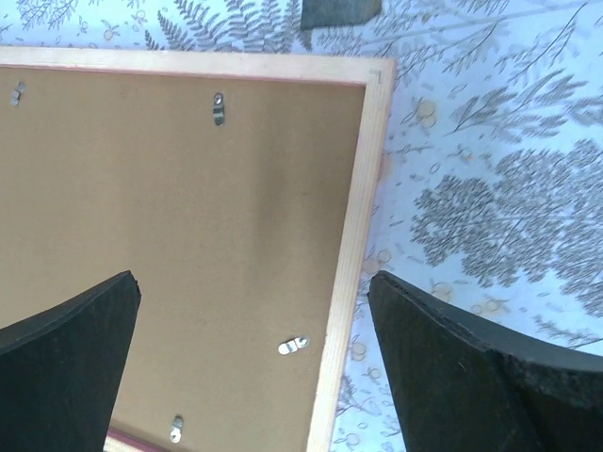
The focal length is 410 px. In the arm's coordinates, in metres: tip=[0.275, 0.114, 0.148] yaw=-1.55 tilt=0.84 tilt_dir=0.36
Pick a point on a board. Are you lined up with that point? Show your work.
Board: pixel (96, 183)
Where the gripper would land if lowered straight down: (327, 238)
Offset right in the picture ≈ -0.201 m
Offset up in the picture ≈ 0.040 m
Picture right, in the arm's axes = (cos(yaw), sin(yaw)) = (cos(-1.55), sin(-1.55)) = (0.021, -1.000)
Picture up, in the arm's axes = (-sin(yaw), cos(yaw)) = (1.000, 0.021)
Move = offset right * picture right + offset up * picture up = -0.201 * (0.021, -1.000) + 0.040 * (1.000, 0.021) = (0.036, 0.202) m
Goal = tip + move = (0.275, 0.114) + (0.036, 0.202) = (0.311, 0.316) m
Distance to move = sqrt(0.036^2 + 0.202^2) = 0.205 m
Lined up (within 0.02 m)? 0.205 >= 0.02, so no
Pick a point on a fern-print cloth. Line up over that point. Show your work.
Fern-print cloth: pixel (510, 226)
Where the gripper would land if lowered straight down: (327, 238)
Offset right in the picture ≈ 0.110 m
Offset up in the picture ≈ 0.010 m
Picture right, in the arm's axes = (cos(yaw), sin(yaw)) = (cos(-1.55), sin(-1.55)) = (0.021, -1.000)
Picture up, in the arm's axes = (-sin(yaw), cos(yaw)) = (1.000, 0.021)
Move = offset right * picture right + offset up * picture up = 0.110 * (0.021, -1.000) + 0.010 * (1.000, 0.021) = (0.012, -0.110) m
Goal = tip + move = (0.275, 0.114) + (0.012, -0.110) = (0.287, 0.004) m
Distance to move = sqrt(0.012^2 + (-0.110)^2) = 0.111 m
Lined up before moving (within 0.02 m)? 0.111 >= 0.02, so no
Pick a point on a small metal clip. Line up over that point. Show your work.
Small metal clip: pixel (219, 112)
Where the gripper would land if lowered straight down: (327, 238)
Offset right in the picture ≈ -0.081 m
Offset up in the picture ≈ 0.091 m
Picture right, in the arm's axes = (cos(yaw), sin(yaw)) = (cos(-1.55), sin(-1.55)) = (0.021, -1.000)
Picture up, in the arm's axes = (-sin(yaw), cos(yaw)) = (1.000, 0.021)
Move = offset right * picture right + offset up * picture up = -0.081 * (0.021, -1.000) + 0.091 * (1.000, 0.021) = (0.089, 0.083) m
Goal = tip + move = (0.275, 0.114) + (0.089, 0.083) = (0.364, 0.197) m
Distance to move = sqrt(0.089^2 + 0.083^2) = 0.122 m
Lined up before moving (within 0.02 m)? 0.122 >= 0.02, so no
